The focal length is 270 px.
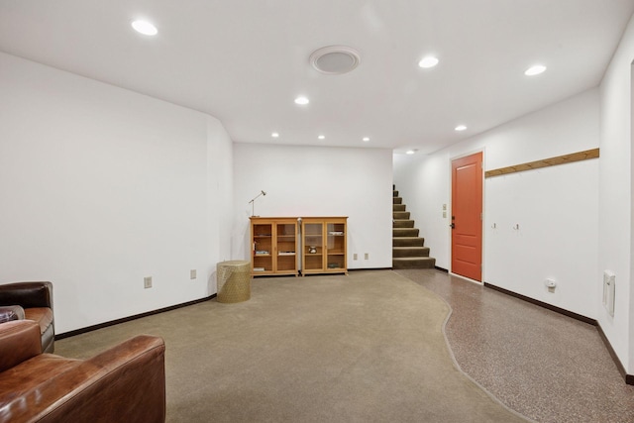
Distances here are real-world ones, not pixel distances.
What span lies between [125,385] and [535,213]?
451 cm

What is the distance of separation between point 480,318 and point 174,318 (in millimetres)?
3545

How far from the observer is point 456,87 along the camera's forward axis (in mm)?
2955

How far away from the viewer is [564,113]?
10.8ft

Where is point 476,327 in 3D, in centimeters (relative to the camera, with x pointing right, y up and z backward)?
(170, -124, -290)

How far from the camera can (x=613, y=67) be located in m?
2.38

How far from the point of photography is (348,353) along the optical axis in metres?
2.37

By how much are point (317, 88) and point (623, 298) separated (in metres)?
3.23

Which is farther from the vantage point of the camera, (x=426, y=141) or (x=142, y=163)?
(x=426, y=141)

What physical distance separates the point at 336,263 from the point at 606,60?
4.52 metres

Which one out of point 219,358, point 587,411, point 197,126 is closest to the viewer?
point 587,411

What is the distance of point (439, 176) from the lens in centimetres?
580

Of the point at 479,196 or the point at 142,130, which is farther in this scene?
the point at 479,196

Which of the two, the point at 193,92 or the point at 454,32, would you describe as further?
the point at 193,92

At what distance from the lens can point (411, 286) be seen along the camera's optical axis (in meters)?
4.49

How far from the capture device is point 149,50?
89.7 inches

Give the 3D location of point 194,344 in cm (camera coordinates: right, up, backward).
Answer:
(-114, -124, -254)

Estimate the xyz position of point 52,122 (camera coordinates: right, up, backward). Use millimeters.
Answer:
(-2507, 847, -2586)

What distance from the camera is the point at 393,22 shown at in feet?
6.27

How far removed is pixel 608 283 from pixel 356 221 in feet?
12.7

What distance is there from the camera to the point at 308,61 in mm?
2439

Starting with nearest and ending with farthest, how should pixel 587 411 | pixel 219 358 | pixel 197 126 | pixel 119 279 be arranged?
pixel 587 411 < pixel 219 358 < pixel 119 279 < pixel 197 126

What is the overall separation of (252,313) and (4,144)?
9.23ft
